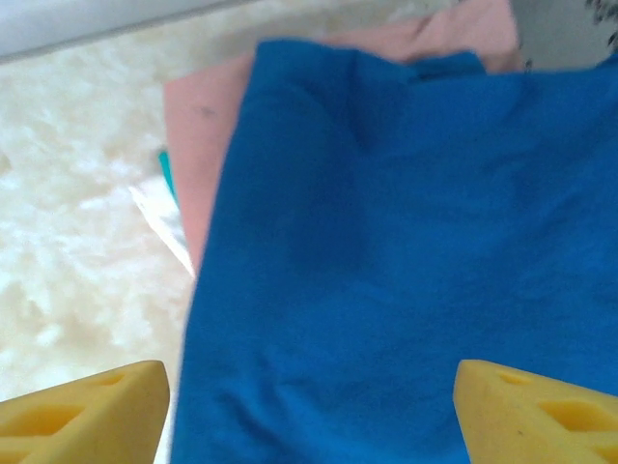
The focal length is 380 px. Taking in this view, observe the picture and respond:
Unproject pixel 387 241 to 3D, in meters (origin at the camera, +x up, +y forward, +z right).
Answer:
(-0.002, 0.177, 0.036)

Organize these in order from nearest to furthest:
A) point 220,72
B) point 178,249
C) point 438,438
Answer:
point 438,438, point 220,72, point 178,249

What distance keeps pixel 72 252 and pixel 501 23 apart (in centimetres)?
30.1

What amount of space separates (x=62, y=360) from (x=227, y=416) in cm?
16.7

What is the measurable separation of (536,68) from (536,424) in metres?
0.351

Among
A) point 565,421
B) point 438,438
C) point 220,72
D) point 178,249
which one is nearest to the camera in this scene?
point 565,421

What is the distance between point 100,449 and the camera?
0.066 metres

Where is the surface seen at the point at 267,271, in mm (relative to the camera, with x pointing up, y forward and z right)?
(-16, 169, -18)

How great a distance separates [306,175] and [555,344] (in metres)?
0.131

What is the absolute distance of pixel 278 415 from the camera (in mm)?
156

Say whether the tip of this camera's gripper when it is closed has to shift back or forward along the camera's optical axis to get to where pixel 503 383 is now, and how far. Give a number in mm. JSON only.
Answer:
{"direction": "back", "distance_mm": 17}

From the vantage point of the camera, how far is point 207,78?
0.212 metres

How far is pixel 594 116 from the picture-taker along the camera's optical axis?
0.172m

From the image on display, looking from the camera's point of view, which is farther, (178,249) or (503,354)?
(178,249)

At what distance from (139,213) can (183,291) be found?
0.066m

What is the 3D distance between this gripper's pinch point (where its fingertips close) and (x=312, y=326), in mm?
74

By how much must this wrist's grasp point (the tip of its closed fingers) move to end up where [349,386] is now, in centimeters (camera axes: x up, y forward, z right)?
(-2.9, 7.0, 1.7)

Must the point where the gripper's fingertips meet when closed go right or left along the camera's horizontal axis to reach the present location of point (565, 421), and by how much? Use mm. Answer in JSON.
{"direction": "right", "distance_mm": 48}

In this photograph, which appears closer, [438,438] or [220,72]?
[438,438]

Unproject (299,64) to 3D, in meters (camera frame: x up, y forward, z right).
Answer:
(0.086, 0.190, -0.005)

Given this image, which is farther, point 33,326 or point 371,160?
point 33,326

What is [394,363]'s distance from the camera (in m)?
0.167

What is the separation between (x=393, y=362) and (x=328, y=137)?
108 mm

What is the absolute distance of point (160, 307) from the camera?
0.854 ft

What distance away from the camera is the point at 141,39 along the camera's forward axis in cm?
29.7

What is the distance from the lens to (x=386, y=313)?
0.560 ft

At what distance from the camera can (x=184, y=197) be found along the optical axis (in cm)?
20.3
